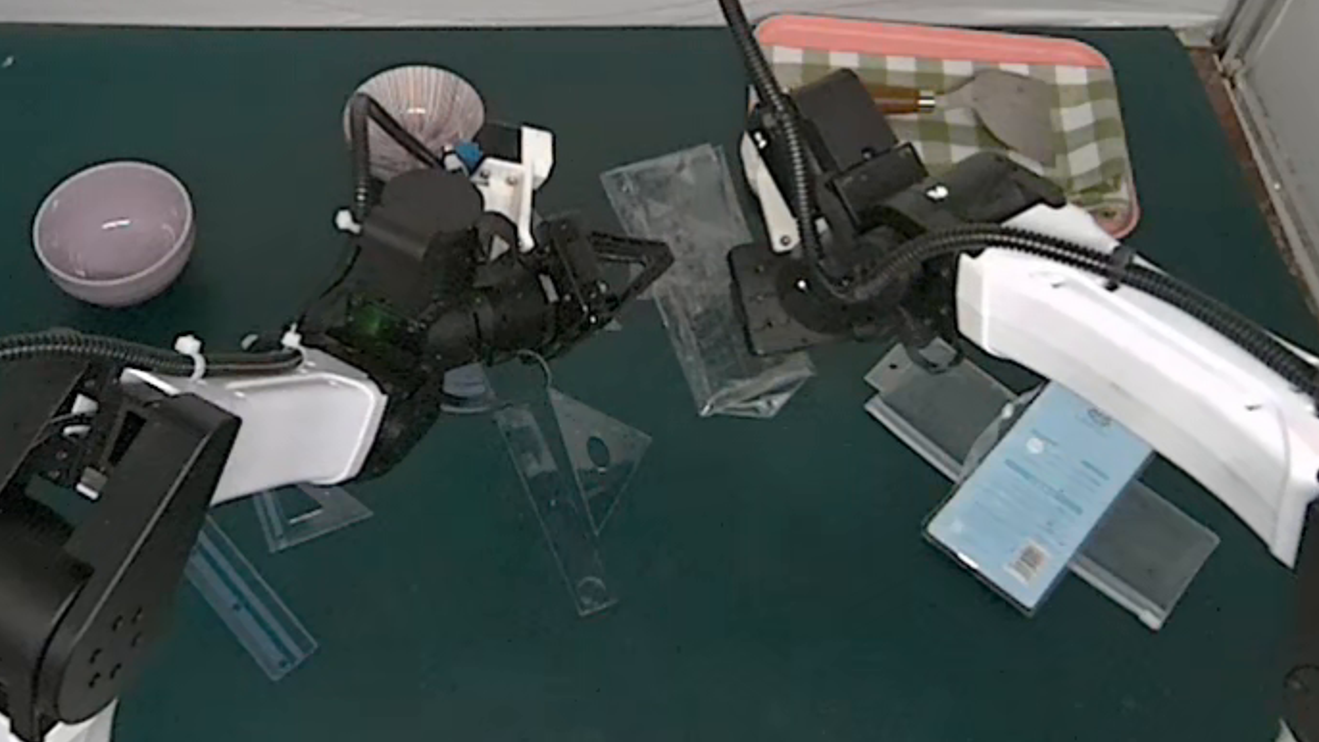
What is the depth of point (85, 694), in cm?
50.8
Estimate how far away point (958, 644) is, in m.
0.929
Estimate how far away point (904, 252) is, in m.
0.623
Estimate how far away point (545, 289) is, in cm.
83.6
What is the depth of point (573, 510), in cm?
95.5
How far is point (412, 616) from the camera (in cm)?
90.4
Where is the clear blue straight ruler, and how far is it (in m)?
(248, 610), 0.907 m
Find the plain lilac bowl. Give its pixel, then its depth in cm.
(106, 231), 106.5 cm
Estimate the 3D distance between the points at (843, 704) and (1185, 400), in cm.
44.1
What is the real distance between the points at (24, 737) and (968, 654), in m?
0.625
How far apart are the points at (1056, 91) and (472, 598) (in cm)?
65.6
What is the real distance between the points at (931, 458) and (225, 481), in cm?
59.3
